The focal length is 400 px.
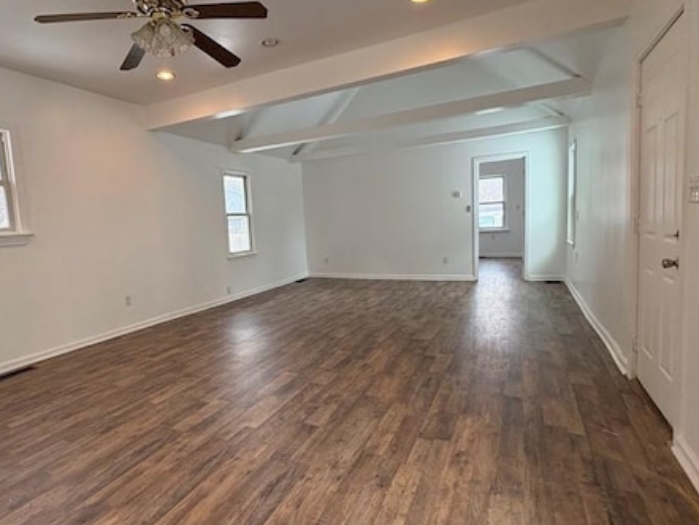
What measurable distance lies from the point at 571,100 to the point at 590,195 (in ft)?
6.53

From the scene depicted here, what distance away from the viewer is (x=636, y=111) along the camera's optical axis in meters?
2.82

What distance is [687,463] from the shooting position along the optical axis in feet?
6.51

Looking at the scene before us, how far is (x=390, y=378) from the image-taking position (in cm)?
304

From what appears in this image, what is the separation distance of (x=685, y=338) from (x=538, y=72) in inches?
169

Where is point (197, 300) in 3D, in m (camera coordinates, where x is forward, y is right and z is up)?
(5.39, -2.22, -0.55)

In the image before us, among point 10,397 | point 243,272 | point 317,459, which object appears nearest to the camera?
point 317,459

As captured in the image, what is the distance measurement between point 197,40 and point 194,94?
7.29 feet

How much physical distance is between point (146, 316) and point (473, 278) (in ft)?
17.6

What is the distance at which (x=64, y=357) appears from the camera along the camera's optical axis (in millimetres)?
3467

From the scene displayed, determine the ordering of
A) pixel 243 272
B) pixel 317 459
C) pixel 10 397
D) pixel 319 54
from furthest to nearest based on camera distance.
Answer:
1. pixel 243 272
2. pixel 319 54
3. pixel 10 397
4. pixel 317 459

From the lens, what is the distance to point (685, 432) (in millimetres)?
2074

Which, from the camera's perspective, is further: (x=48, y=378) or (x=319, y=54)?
(x=319, y=54)

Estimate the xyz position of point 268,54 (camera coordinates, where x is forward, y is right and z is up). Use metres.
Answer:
(3.44, -0.75, 1.86)

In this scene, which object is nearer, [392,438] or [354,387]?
[392,438]

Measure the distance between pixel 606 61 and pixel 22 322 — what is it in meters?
5.70

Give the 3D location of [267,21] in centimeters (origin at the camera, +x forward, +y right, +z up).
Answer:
(285, -64, 179)

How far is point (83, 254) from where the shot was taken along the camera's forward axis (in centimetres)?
383

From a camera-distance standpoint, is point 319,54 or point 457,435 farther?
point 319,54

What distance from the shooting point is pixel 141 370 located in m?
3.15

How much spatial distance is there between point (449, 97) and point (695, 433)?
5.47 m

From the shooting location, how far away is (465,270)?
7.35m

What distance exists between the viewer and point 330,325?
4531 millimetres
